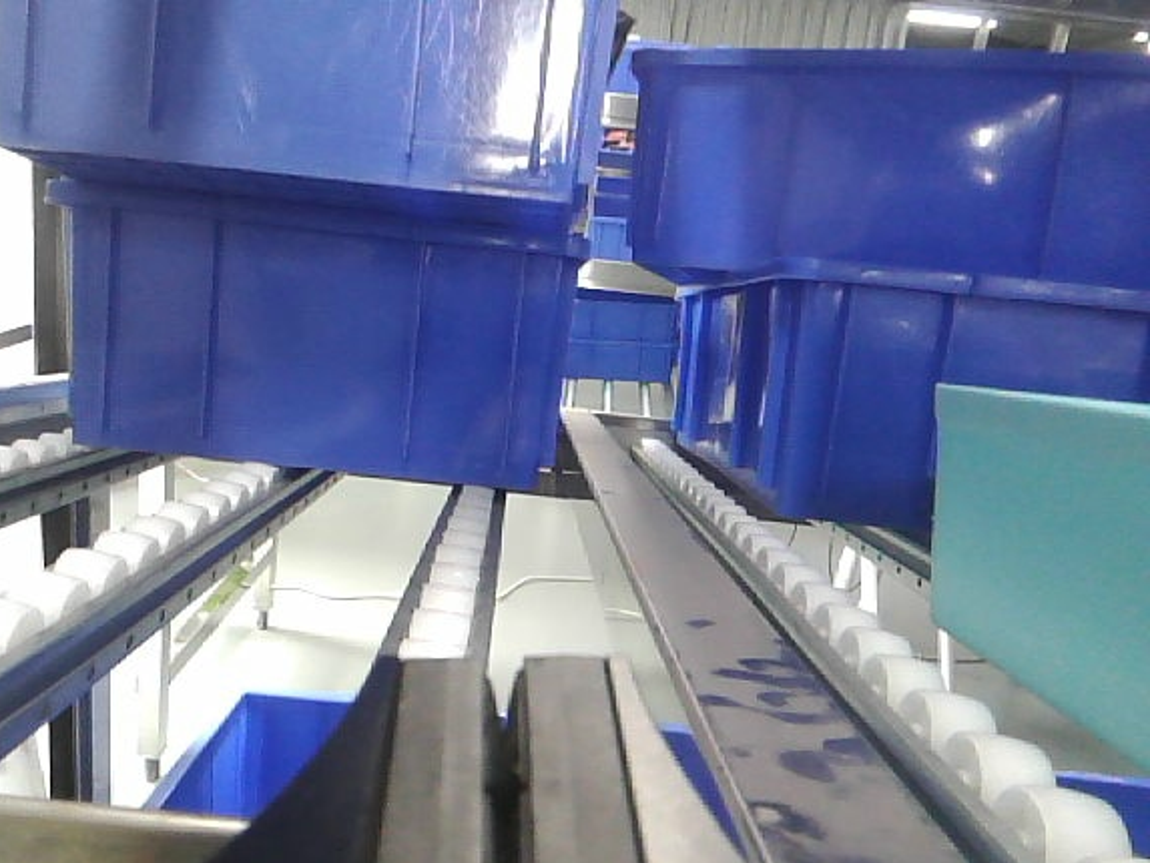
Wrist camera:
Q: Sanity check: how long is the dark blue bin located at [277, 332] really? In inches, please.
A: 12.5 inches.
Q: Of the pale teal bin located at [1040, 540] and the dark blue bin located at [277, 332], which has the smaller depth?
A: The pale teal bin.
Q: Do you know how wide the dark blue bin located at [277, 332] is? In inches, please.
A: 6.7 inches.
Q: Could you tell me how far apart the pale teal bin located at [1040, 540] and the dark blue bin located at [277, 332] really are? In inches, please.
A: 17.8 inches.
